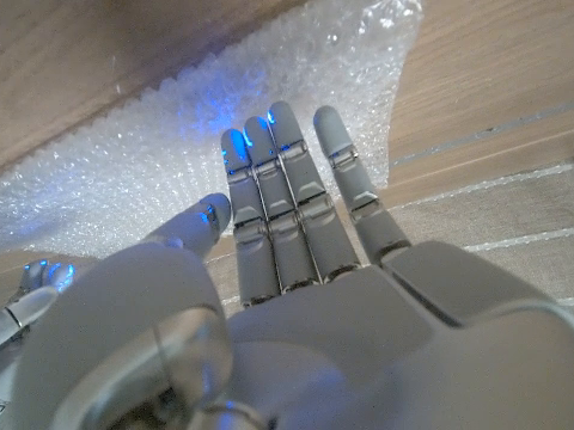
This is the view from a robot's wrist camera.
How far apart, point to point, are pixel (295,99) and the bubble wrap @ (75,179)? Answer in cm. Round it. Roughly 17 cm.
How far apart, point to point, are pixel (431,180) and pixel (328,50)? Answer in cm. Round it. Roughly 37 cm.
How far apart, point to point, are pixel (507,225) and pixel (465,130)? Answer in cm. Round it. Roughly 35 cm.
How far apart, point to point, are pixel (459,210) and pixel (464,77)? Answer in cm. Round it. Roughly 42 cm.
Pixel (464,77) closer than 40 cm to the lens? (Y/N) Y
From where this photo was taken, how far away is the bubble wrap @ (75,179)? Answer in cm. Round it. Roughly 19 cm from the viewpoint.
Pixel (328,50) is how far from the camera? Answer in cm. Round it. Somewhere near 14 cm.
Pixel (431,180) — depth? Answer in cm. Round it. 44 cm or so.
